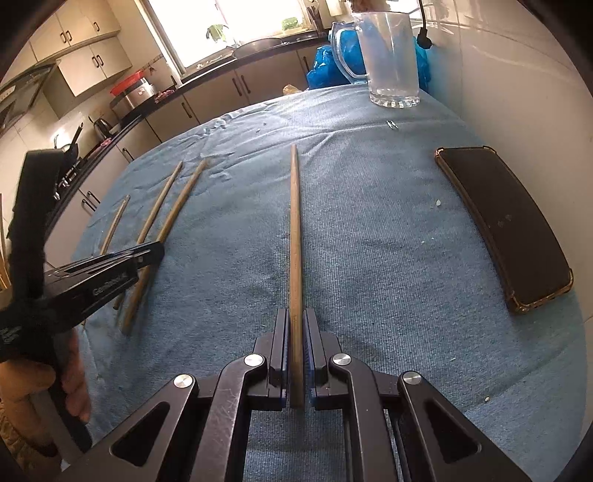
[request] Can you tell me which is farther away, the spot at (158, 281) or the spot at (229, 312)?
A. the spot at (229, 312) B. the spot at (158, 281)
[reply] B. the spot at (158, 281)
[request] How much distance separates the camera from the spot at (421, 199)?
A. 0.093m B. 0.153m C. 0.057m
[reply] B. 0.153m
[request] If I'm looking through this camera, how far away is the spot at (241, 166)?
A. 0.484m B. 0.245m
[reply] B. 0.245m
[request] Camera distance of the spot at (458, 211)?
A. 0.065m B. 0.137m C. 0.605m D. 0.288m
[reply] B. 0.137m
